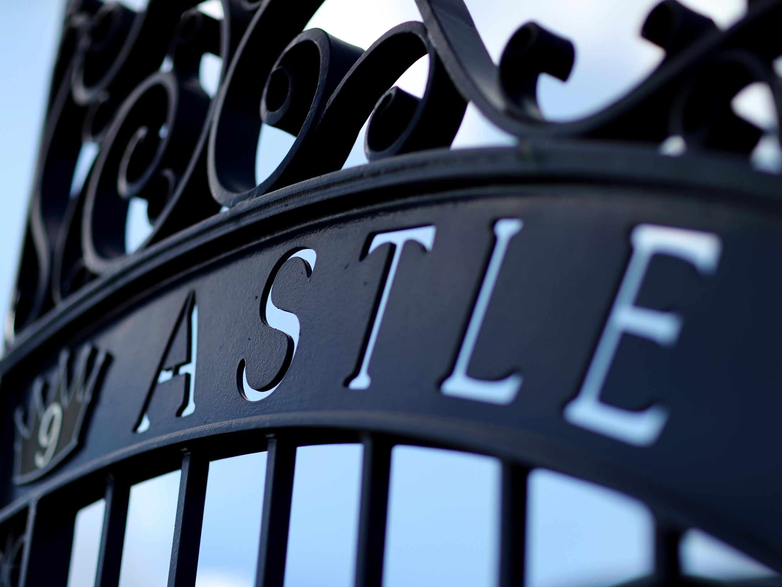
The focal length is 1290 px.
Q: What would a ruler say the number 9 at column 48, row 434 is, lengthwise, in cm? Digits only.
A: 6.5
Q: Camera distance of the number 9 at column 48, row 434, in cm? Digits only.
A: 124.0
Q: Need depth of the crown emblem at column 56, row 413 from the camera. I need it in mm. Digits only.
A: 1229
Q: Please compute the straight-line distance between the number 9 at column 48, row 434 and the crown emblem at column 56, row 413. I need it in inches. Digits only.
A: 1.0
